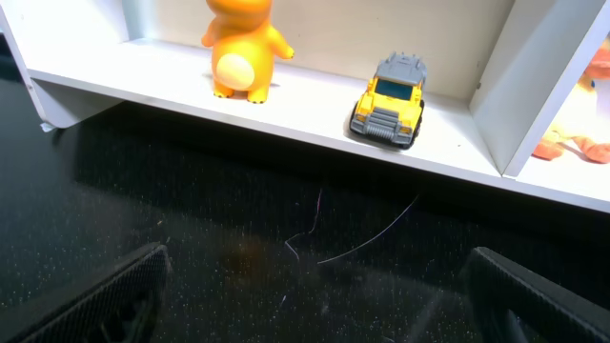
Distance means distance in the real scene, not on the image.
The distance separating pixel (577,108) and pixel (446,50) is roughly 159 mm.
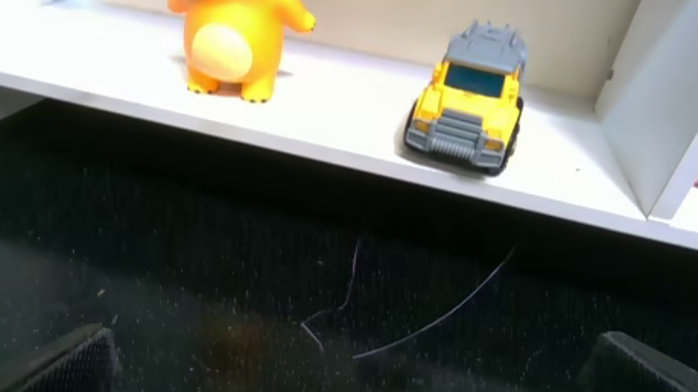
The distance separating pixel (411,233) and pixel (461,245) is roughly 39 mm.
